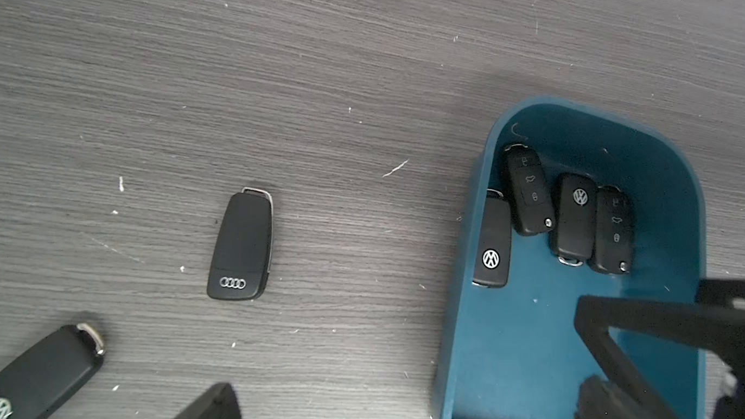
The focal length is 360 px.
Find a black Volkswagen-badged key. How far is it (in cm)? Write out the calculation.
Pixel: (32, 387)
Edges: (12, 361), (53, 412)
Span in pixels = sqrt((53 - 12)^2 + (412 - 361)^2) = 65 px
Physical span: about 3.5 cm
Distance = focal length * physical span / span in pixels = 360 * 3.5 / 65 = 19.4 cm
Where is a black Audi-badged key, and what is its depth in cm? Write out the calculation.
Pixel: (241, 246)
Edges: (216, 240), (272, 251)
Span in pixels = sqrt((272 - 216)^2 + (251 - 240)^2) = 57 px
Physical span: about 3.5 cm
Distance = focal length * physical span / span in pixels = 360 * 3.5 / 57 = 22.1 cm
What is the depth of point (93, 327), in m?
0.219
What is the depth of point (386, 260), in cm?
26.9
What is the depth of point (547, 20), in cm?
34.8
